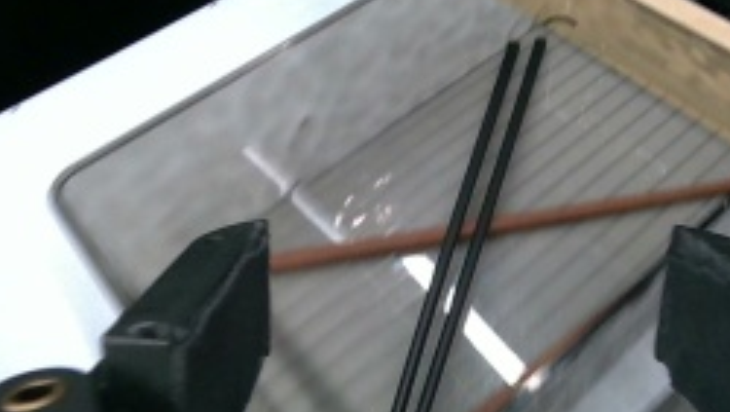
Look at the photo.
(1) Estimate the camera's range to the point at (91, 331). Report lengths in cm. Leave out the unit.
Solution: 26.8
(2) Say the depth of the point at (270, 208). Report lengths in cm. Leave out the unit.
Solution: 29.1
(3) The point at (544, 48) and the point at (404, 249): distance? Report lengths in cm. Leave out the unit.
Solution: 14.0
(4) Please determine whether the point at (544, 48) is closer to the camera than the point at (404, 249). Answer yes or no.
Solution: no
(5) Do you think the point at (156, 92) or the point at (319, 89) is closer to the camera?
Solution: point at (319, 89)
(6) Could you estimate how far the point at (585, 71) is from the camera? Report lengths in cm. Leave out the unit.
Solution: 31.5
